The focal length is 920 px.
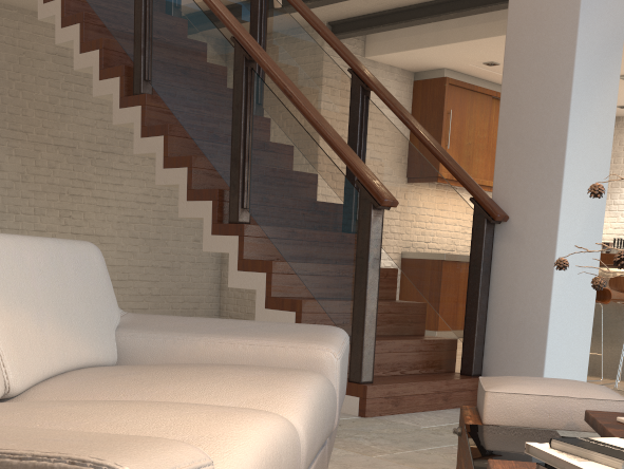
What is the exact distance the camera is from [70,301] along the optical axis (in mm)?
2587

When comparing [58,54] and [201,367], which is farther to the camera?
[58,54]

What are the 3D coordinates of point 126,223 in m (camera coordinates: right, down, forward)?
(-1.92, -0.09, 9.88)

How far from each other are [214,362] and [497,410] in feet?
2.86

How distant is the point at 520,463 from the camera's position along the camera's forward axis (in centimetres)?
163

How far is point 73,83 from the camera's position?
951cm

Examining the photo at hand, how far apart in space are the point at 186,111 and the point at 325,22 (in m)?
4.22

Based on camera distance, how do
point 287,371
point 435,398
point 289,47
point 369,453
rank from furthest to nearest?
point 289,47
point 435,398
point 369,453
point 287,371

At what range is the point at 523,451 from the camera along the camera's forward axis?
2.11 metres

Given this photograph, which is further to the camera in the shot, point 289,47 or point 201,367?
point 289,47

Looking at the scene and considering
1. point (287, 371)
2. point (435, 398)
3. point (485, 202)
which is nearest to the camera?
point (287, 371)

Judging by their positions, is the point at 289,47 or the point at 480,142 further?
the point at 480,142

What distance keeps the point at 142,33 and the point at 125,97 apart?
39cm

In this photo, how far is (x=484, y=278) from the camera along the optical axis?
5123mm

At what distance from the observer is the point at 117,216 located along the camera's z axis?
32.2ft

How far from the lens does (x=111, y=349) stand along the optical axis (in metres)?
2.78

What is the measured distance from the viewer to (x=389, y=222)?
18.6ft

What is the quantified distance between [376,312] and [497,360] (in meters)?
0.95

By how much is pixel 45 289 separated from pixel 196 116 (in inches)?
129

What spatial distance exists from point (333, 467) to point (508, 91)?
2.68m

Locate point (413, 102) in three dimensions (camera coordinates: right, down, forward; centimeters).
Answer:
(110, -138, 1049)

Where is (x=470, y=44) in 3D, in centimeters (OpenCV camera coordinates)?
(148, -172, 916)

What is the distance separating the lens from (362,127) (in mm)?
5880
